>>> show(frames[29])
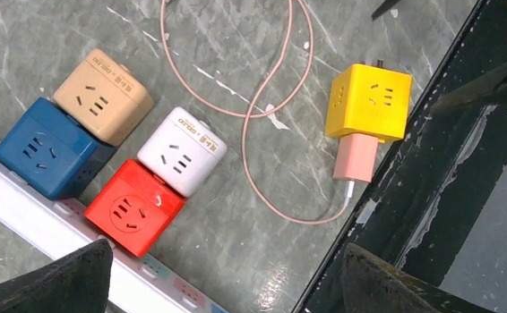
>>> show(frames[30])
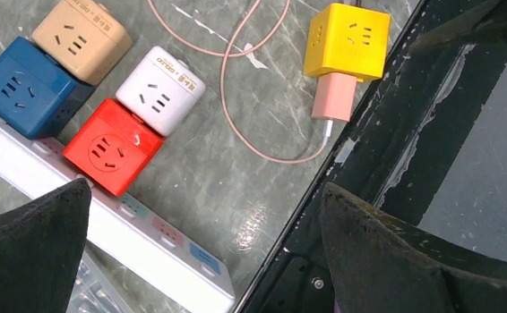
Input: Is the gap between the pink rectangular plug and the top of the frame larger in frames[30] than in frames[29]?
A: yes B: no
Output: B
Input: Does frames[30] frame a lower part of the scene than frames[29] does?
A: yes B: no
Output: A
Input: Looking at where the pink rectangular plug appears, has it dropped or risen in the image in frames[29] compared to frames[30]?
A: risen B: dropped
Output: B
